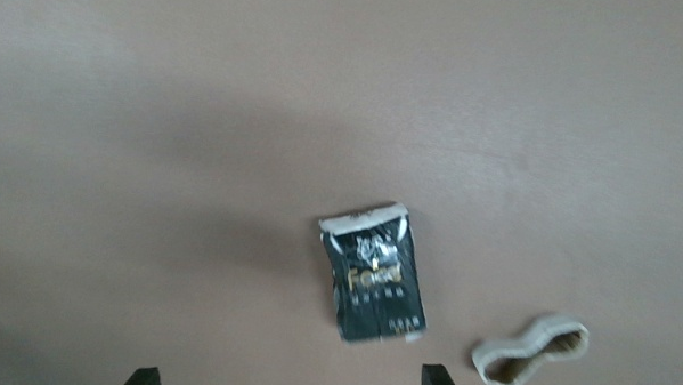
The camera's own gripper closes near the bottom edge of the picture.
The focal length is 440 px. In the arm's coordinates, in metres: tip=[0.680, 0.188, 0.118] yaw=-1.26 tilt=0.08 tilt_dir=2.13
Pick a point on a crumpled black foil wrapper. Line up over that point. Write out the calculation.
Crumpled black foil wrapper: pixel (373, 274)
Where the gripper would land: (316, 280)
Error right in the image ≈ 0.034 m
Error up in the image ≈ 0.013 m
Image right, in the arm's axes = (cos(yaw), sin(yaw)) = (cos(-1.26), sin(-1.26)) = (0.306, -0.952)
Image up, in the arm's axes = (-sin(yaw), cos(yaw)) = (0.952, 0.306)
Move = error right · image right + error up · image up = 0.034 · (0.306, -0.952) + 0.013 · (0.952, 0.306) = (0.023, -0.028) m
Target = tip + move = (0.680, 0.188) + (0.023, -0.028) = (0.703, 0.160) m
Distance to move = √(0.023² + (-0.028)²) = 0.036 m
Lined up before the move (within 0.02 m)? 0.036 ≥ 0.02, so no
